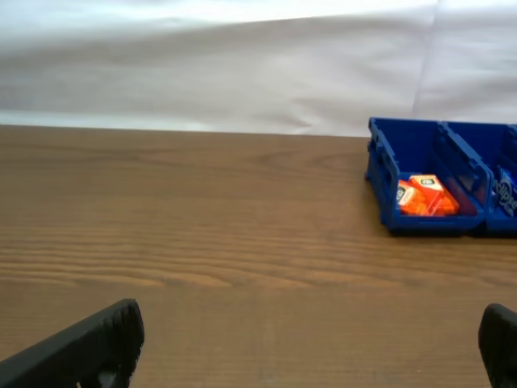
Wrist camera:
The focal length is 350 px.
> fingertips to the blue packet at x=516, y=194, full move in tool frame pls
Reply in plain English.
It's 22.7 cm right, 10.5 cm down and 30.4 cm forward in the gripper's frame.
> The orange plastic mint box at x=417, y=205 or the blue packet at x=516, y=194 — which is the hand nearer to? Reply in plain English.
The orange plastic mint box is nearest.
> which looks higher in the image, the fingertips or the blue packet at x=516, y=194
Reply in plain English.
In the image, the blue packet at x=516, y=194 appears higher than the fingertips.
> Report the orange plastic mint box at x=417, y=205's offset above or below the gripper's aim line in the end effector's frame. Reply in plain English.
Move 10.7 cm down.
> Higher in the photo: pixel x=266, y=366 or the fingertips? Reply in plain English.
The fingertips are higher in the photo.
